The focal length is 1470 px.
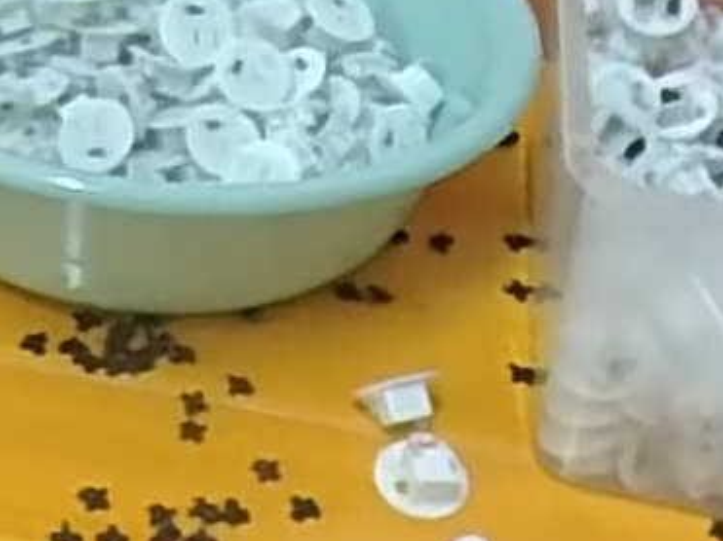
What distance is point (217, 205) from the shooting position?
0.55m

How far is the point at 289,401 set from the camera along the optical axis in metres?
0.54

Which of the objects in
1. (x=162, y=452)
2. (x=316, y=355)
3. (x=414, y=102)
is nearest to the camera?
(x=162, y=452)

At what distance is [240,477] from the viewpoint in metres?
0.51

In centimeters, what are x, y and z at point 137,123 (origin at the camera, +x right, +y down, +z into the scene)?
(-9.2, -6.0, 59.5)

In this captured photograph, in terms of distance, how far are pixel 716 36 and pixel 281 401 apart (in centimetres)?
26.9

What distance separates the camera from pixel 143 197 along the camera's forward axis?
544 millimetres

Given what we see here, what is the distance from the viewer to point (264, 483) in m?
0.51

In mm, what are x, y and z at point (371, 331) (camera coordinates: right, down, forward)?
(3, 24, 588)

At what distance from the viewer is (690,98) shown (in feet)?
2.07

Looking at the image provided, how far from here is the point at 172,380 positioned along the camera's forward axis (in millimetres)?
540

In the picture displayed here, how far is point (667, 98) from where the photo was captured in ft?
2.08

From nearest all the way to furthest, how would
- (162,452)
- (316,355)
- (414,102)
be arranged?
1. (162,452)
2. (316,355)
3. (414,102)

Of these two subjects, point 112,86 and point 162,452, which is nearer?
point 162,452

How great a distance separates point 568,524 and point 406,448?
0.207ft

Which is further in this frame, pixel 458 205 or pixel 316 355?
pixel 458 205

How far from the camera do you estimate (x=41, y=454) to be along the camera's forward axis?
1.656ft

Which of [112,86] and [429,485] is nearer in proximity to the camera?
[429,485]

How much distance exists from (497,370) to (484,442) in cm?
3.9

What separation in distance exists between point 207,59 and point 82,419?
16.9 cm

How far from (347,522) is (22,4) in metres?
0.28

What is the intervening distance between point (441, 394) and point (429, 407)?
28mm

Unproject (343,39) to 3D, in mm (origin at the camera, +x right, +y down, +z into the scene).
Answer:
(-8, -101, 646)
